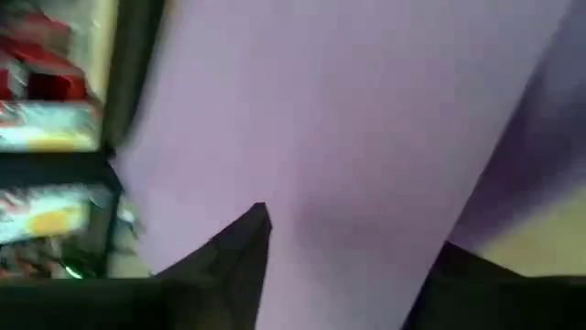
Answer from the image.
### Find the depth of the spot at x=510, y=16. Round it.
Around 8 cm.

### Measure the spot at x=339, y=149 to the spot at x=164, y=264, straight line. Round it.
Around 23 cm.

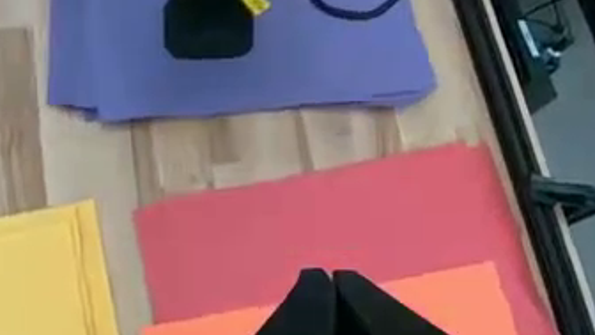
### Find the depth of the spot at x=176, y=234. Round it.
Around 46 cm.

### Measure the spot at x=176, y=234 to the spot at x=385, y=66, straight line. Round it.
Around 26 cm.

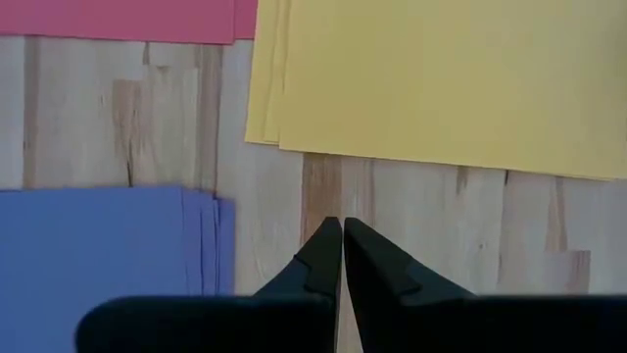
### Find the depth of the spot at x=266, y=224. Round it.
Around 27 cm.

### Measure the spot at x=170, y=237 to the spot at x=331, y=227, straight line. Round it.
Around 21 cm.

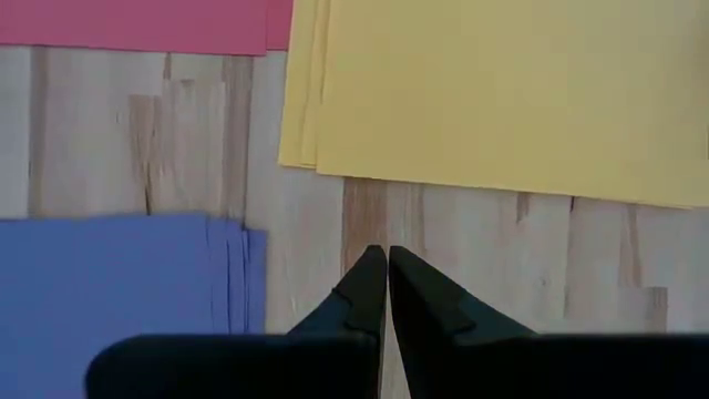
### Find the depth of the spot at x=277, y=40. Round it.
Around 26 cm.

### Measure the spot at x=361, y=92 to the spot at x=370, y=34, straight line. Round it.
Around 4 cm.

